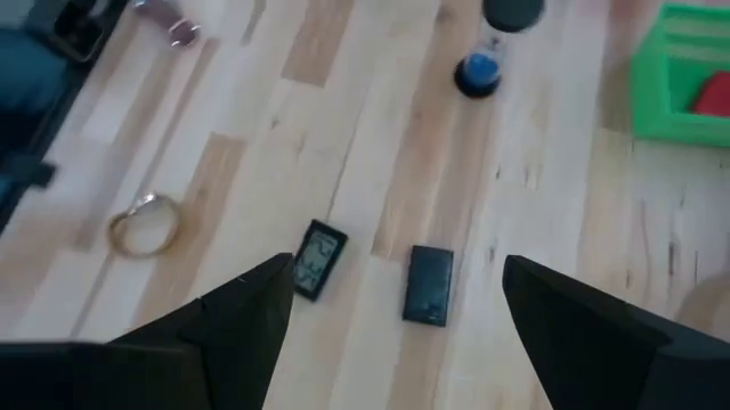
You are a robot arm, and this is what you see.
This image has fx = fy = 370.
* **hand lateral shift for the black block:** 4.2 cm to the right
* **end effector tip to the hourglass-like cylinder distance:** 30.2 cm
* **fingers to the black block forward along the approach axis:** 16.5 cm
